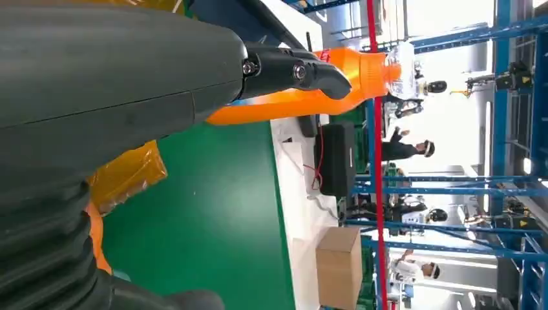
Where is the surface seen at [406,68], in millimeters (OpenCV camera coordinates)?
(139, -96, 298)

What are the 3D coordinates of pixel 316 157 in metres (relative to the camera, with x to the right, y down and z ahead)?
(0.134, 0.002, 0.963)

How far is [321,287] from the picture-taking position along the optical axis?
952mm

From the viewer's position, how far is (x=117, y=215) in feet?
0.977

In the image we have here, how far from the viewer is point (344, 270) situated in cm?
91.3

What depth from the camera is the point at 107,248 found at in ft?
0.942

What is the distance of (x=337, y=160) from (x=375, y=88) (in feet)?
2.110

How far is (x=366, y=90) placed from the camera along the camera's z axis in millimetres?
317

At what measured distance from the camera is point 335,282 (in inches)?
36.57

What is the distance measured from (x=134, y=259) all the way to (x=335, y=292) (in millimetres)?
796

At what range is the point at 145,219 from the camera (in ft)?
1.082

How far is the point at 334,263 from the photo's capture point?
92.3 cm
